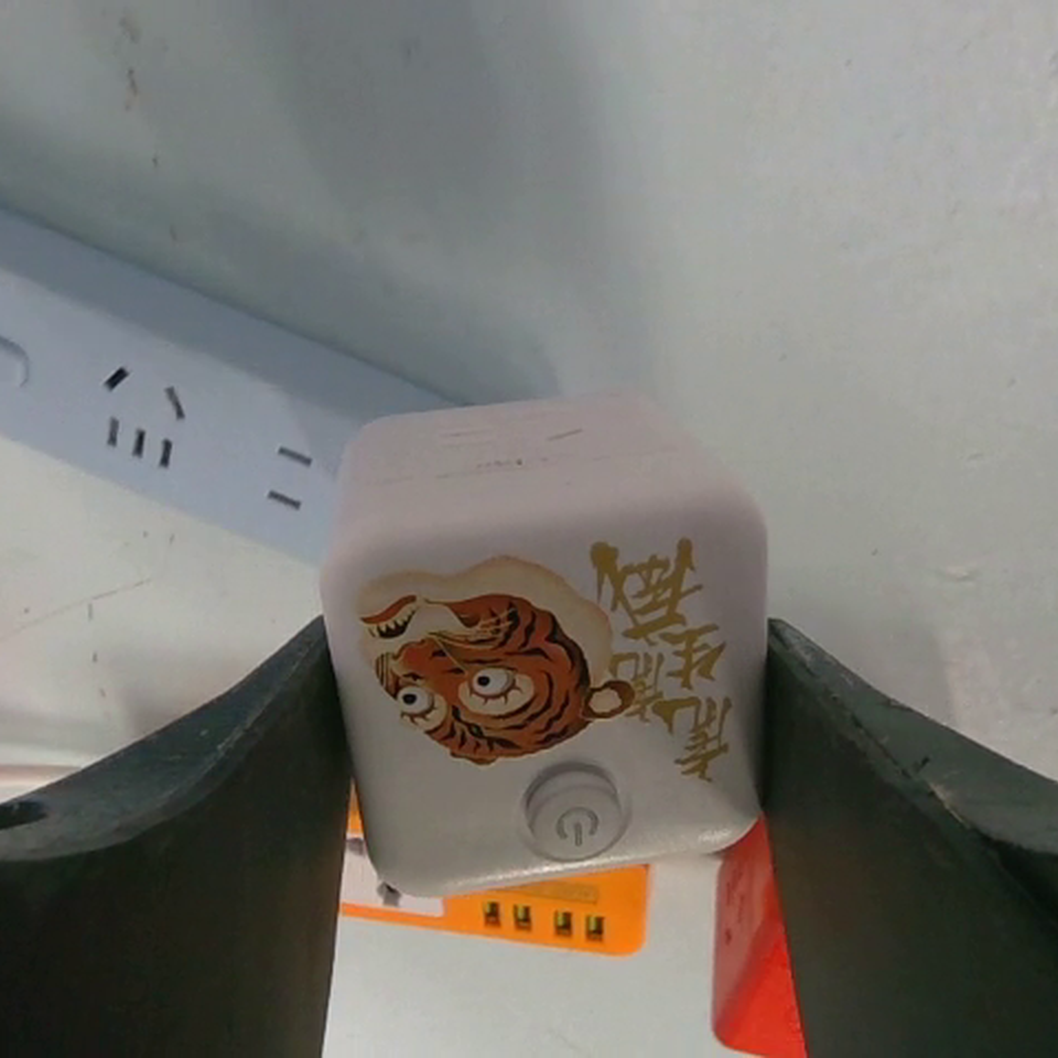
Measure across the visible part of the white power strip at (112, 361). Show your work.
True size ≈ 4.8 cm
Edges: (70, 462), (150, 273)
Size in pixels = sqrt((150 - 70)^2 + (462 - 273)^2) = 205 px
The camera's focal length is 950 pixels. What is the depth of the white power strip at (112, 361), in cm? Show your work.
Depth = focal length * true size / size in pixels = 950 * 4.8 / 205 = 22.2 cm
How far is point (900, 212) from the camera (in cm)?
18.7
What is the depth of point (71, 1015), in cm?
6.2
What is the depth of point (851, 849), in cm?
10.0
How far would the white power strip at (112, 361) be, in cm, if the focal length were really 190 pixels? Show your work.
Depth = focal length * true size / size in pixels = 190 * 4.8 / 205 = 4.4 cm
